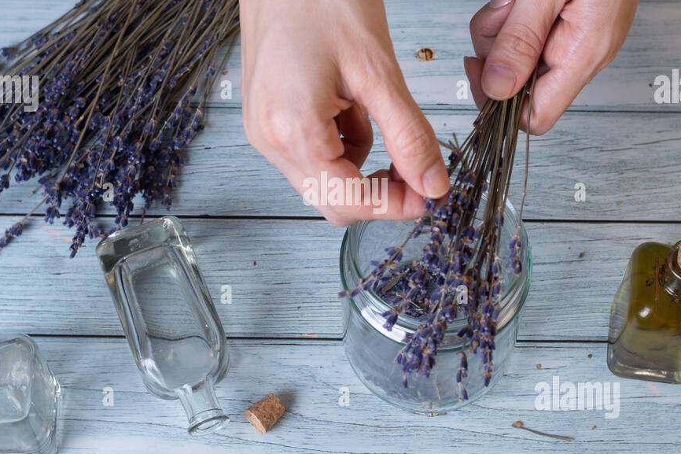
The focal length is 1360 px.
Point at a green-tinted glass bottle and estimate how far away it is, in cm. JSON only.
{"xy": [666, 311], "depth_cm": 76.1}
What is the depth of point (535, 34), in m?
0.72
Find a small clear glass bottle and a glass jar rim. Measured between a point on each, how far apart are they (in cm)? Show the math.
Small clear glass bottle: at (168, 316), depth: about 80.8 cm
Glass jar rim: at (410, 322), depth: about 71.1 cm
Difference across the image: about 13.9 cm
Depth difference = 80.8 - 71.1 = 9.7 cm
Total distance = sqrt(difference across the image^2 + depth difference^2) = sqrt(13.9^2 + 9.7^2) = 16.9 cm
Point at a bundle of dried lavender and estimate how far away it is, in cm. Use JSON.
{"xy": [461, 242], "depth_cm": 68.0}
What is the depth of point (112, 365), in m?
0.82
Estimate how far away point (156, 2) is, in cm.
87.0
